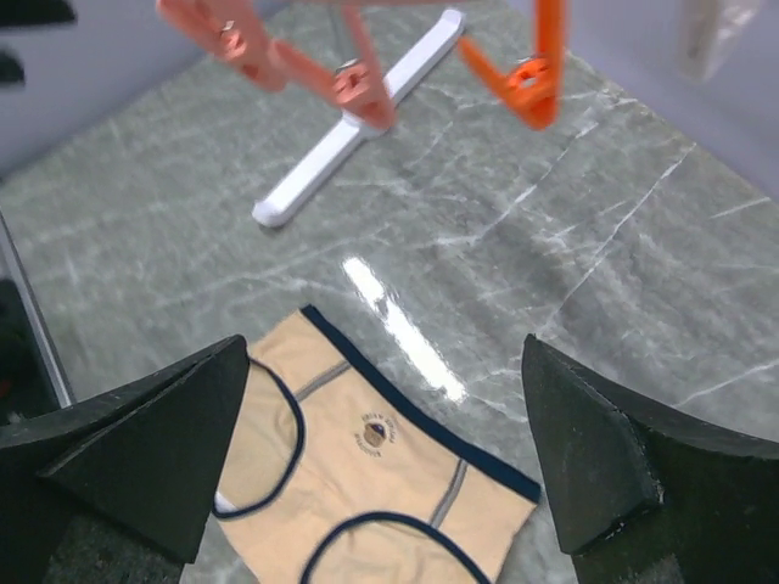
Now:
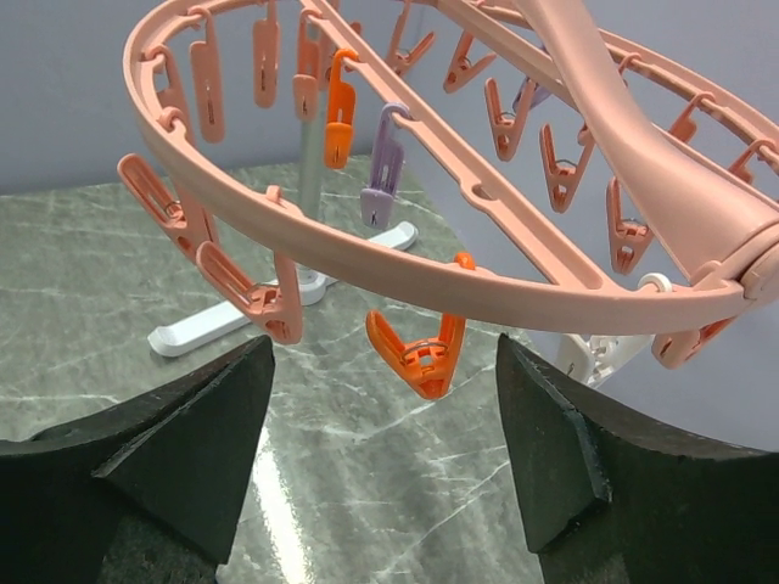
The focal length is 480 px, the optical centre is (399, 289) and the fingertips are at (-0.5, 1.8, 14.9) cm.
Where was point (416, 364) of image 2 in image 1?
[519, 90]
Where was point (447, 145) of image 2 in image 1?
out of view
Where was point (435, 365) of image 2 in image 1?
[539, 82]
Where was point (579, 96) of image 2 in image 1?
out of view
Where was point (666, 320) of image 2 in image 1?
out of view
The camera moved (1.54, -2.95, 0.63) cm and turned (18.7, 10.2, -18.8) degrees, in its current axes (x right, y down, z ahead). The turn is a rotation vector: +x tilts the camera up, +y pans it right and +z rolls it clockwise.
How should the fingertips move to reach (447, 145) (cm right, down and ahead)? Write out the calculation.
In image 1: out of view, so can't triangulate
Depth ≈ 19.3 cm
Right of the camera = (x - centre x) · depth / focal length = (447 - 399) · 19.3 / 480 = 1.9 cm
Down from the camera = (y - centre y) · depth / focal length = (145 - 289) · 19.3 / 480 = -5.8 cm
From the fingertips = (right, down, depth) - fingertips = (1.9, -5.8, 19.3) - (-0.5, 1.8, 14.9) = (2.4, -7.6, 4.4) cm
Between the fingers? no
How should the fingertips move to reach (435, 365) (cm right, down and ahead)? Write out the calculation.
In image 1: (539, 82)
Lens distortion: small
With the camera's turn undone = (539, 82) rotated by (-18.7, -10.2, 18.8) degrees = (473, 288)
Disparity in y = 288 - 365 = -77 px
Pixels from centre = 288 - 289 = -1 px
Depth = (focal length · move down - pixels from centre · move ahead) / disparity = (480 · (-2.95) - (-1) · 0.63) / (-77) = (-1416 - (-0.63)) / (-77) = -1415.37 / (-77) = 18.4 cm
Right of the camera = (x - centre x) · depth / focal length = (435 - 399) · 18.4 / 480 = 1.4 cm
Down from the camera = (y - centre y) · depth / focal length = (365 - 289) · 18.4 / 480 = 2.9 cm
From the fingertips = (right, down, depth) - fingertips = (1.4, 2.9, 18.4) - (-0.5, 1.8, 14.9) = (1.9, 1.1, 3.5) cm
Between the fingers? no
